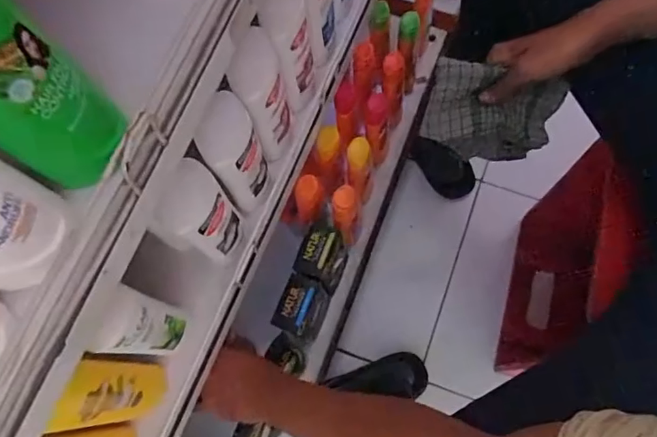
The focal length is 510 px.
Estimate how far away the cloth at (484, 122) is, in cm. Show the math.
Opposite edges: (434, 72), (566, 96)
Actual size ~ 14.2 cm
Size in pixels = sqrt((566 - 434)**2 + (96 - 72)**2) = 134 px
Depth = focal length * actual size / size in pixels = 510 * 14.2 / 134 = 54.0 cm
